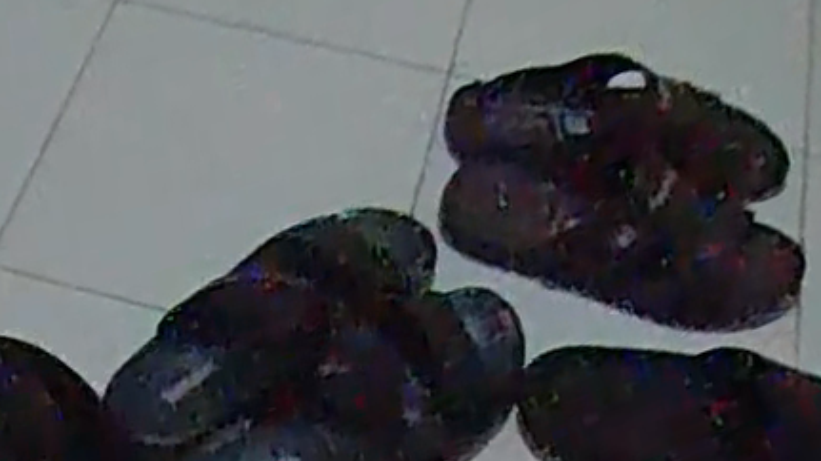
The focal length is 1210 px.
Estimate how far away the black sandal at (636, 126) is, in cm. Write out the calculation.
Edge pixels: (447, 103), (789, 152)
True size ~ 28.0 cm
Size in pixels = sqrt((789 - 447)**2 + (152 - 103)**2) = 345 px
Depth = focal length * true size / size in pixels = 1210 * 28.0 / 345 = 98.2 cm
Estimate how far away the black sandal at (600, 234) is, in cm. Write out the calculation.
Edge pixels: (439, 216), (801, 285)
True size ~ 29.1 cm
Size in pixels = sqrt((801 - 439)**2 + (285 - 216)**2) = 369 px
Depth = focal length * true size / size in pixels = 1210 * 29.1 / 369 = 95.4 cm
